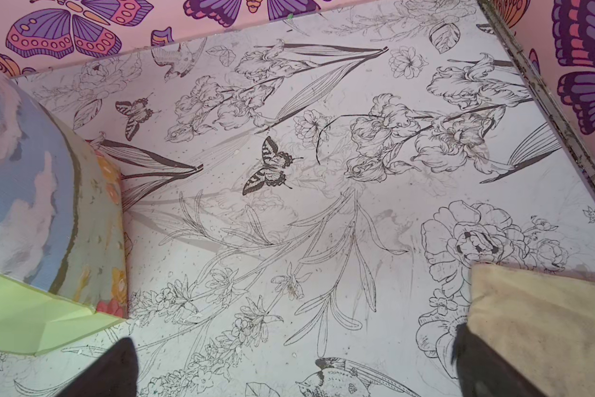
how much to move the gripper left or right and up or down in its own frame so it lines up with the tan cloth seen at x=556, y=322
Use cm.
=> The gripper should go 23.5 cm to the right and 15.6 cm down.
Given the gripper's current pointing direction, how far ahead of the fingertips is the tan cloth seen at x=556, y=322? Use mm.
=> About 144 mm along the axis.
